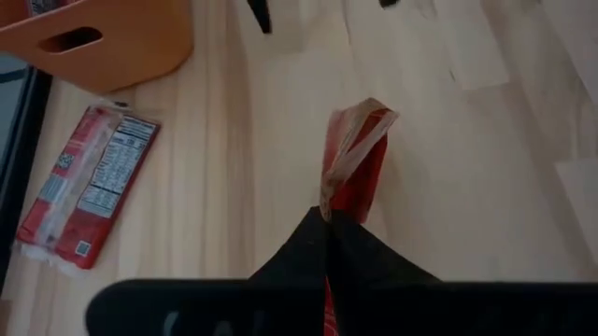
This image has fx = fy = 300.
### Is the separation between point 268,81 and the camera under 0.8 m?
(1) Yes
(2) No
(1)

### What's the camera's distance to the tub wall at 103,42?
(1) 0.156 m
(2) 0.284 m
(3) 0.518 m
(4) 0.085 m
(2)

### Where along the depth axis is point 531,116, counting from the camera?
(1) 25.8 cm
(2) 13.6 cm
(1)

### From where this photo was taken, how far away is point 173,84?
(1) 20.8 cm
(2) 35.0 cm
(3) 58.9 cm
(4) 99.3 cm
(2)

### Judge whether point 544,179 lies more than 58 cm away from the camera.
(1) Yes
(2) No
(2)

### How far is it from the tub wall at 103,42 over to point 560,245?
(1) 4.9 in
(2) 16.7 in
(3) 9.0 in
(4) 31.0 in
(2)

